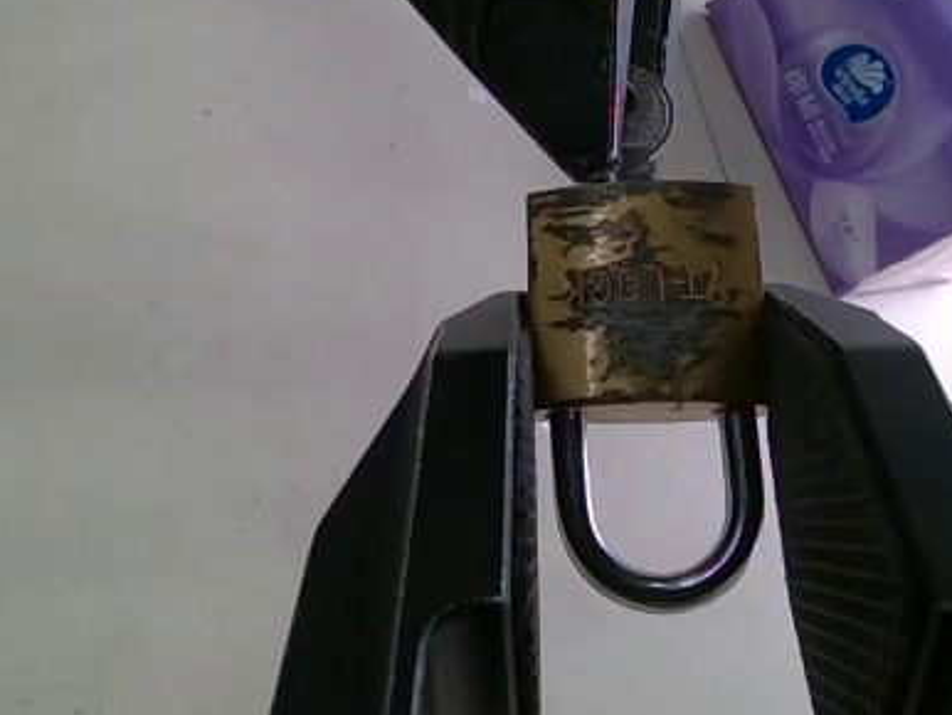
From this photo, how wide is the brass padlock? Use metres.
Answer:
0.024 m
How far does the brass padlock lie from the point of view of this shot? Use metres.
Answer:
0.098 m
